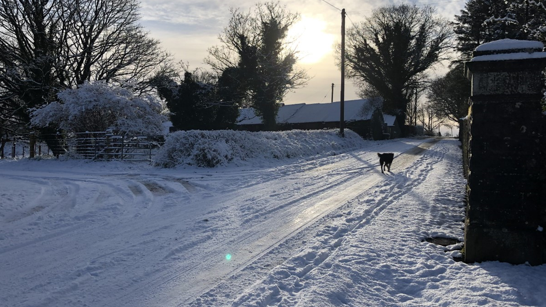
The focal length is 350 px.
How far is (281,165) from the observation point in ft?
51.1

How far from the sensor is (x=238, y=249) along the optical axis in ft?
15.9

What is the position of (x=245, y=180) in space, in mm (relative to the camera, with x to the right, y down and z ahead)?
(-902, 881, 11391)

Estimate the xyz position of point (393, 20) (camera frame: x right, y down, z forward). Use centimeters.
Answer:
(1553, -1711, 4465)

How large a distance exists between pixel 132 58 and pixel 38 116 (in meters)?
8.06

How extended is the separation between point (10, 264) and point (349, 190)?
286 inches

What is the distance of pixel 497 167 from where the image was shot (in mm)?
4269

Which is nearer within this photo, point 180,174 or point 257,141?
point 180,174

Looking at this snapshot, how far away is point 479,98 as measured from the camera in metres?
4.35

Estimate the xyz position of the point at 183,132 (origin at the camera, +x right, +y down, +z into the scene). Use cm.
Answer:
(-413, -96, 1590)

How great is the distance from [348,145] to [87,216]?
2205 centimetres

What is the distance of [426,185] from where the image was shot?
9.73m

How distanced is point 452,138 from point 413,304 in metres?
49.5

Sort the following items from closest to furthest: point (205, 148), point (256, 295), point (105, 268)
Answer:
point (256, 295) < point (105, 268) < point (205, 148)

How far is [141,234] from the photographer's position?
5.61m

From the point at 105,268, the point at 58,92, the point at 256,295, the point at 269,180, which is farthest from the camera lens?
the point at 58,92

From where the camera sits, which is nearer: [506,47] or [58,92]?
[506,47]

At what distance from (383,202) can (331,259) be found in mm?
3713

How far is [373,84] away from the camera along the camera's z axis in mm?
47203

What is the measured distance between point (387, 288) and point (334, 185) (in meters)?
6.27

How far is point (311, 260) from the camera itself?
14.4 ft

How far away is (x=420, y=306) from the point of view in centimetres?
334

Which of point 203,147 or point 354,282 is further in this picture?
point 203,147
